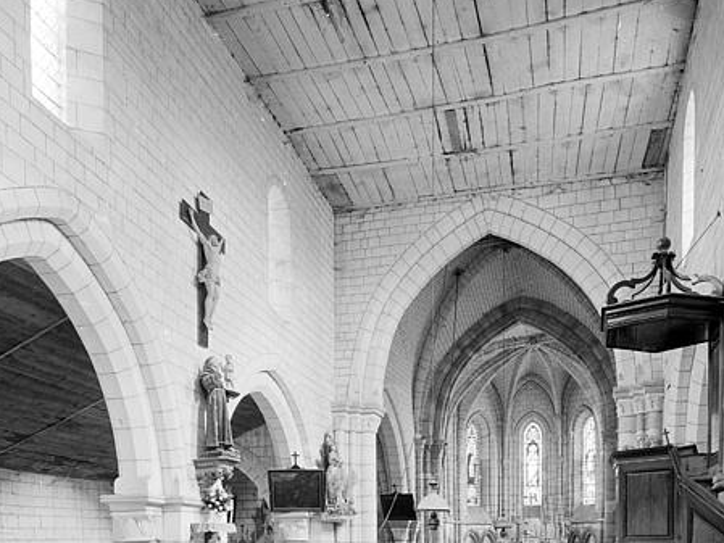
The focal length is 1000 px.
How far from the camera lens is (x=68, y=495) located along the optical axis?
51.3 ft

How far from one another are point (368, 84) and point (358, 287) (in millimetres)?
4273

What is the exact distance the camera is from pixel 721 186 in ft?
30.3

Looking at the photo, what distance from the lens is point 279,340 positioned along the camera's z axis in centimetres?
1364

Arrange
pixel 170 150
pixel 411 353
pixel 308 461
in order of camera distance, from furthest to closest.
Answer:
pixel 411 353 → pixel 308 461 → pixel 170 150

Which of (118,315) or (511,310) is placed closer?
(118,315)

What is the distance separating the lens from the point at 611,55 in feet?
40.7

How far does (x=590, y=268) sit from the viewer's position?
1543 cm

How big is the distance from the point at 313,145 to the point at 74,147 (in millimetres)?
6800

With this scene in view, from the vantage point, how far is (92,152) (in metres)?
8.62

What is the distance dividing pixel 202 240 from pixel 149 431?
2.37m

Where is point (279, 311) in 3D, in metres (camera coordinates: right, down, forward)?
(-1.14, 0.56, 13.83)

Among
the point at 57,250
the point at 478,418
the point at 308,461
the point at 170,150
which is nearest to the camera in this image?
the point at 57,250

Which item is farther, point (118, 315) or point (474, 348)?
point (474, 348)

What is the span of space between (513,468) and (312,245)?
2084cm

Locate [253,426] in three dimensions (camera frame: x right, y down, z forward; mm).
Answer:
(-2024, 2900, 18633)

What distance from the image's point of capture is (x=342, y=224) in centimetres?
1678

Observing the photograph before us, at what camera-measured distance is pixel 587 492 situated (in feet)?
110

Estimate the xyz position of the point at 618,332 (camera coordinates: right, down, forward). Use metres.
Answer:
(2.26, 0.54, 8.85)

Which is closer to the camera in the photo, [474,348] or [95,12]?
[95,12]

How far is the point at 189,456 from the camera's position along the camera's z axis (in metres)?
9.99

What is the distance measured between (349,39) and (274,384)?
469 cm

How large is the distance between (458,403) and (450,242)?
47.3 feet
